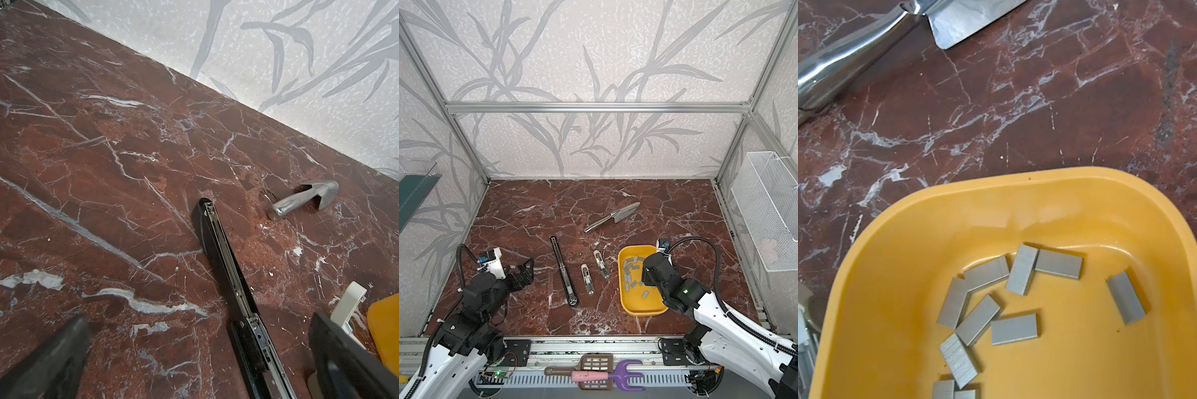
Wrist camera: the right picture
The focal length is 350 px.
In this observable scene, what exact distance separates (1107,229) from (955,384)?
4.73 inches

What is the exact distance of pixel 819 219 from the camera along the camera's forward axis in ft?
0.968

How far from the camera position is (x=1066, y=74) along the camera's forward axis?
267 millimetres

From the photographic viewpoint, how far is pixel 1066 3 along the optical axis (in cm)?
29.5

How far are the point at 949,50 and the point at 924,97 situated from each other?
4.5 cm

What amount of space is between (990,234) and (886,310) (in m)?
0.065

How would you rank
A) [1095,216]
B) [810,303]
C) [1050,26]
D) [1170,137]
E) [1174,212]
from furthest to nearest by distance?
[1050,26] → [810,303] → [1170,137] → [1095,216] → [1174,212]

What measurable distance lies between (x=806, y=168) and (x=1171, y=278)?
28.2cm

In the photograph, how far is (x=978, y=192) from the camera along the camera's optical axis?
180 millimetres

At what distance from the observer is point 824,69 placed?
1.027ft

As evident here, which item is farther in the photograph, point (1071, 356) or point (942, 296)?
point (942, 296)

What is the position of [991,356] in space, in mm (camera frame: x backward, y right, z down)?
(-208, -2, 86)

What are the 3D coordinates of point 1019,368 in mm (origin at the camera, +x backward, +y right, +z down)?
(-199, 13, 91)

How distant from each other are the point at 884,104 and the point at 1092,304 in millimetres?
224

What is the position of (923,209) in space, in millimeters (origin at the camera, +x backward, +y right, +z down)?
(-191, -33, 5)

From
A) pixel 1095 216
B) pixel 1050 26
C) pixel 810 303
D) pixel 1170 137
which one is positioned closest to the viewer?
pixel 1095 216

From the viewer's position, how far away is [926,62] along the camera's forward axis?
0.322 meters

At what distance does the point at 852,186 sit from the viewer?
11.68 inches

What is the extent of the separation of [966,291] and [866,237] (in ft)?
0.217

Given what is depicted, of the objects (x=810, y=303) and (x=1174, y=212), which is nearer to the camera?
(x=1174, y=212)

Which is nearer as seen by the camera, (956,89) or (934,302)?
(934,302)

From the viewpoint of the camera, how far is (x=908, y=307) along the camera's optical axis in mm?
217

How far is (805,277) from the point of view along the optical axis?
279 millimetres
